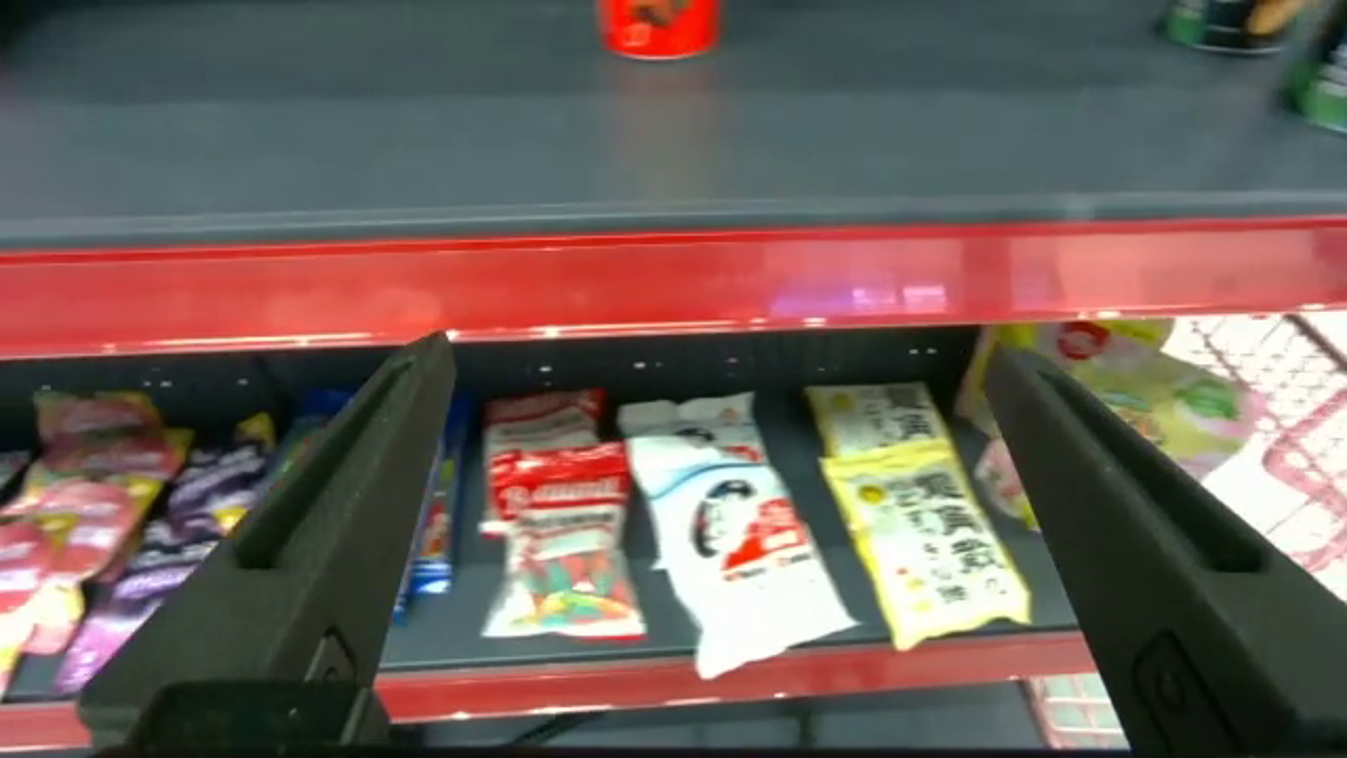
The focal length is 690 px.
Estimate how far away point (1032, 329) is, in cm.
58.2
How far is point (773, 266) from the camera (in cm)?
26.0
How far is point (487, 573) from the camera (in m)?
0.571
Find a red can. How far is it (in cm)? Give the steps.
Position in the image: (657, 30)
Edges: (602, 29), (718, 29)
Size in the image = 718 - 602 = 116 px
Actual size ≈ 6.3 cm
Distance from the camera = focal length * actual size / size in the image = 690 * 6.3 / 116 = 37.5 cm
